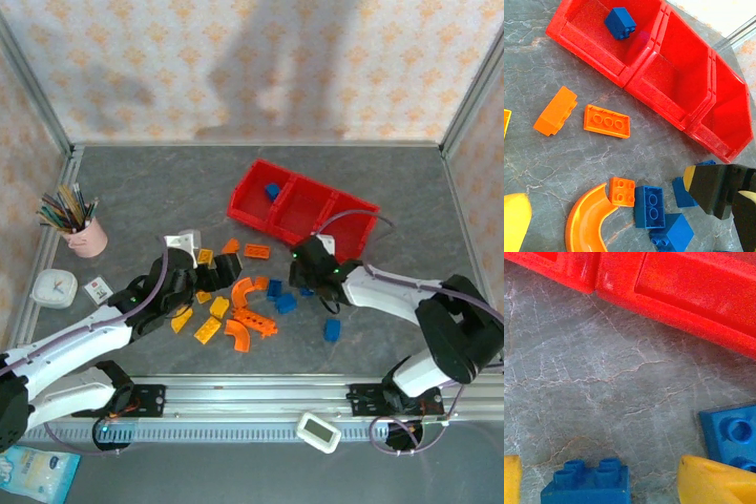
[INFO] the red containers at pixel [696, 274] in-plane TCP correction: Right 0.03 m, up 0.06 m.
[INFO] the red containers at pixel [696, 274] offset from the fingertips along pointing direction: 0.02 m.
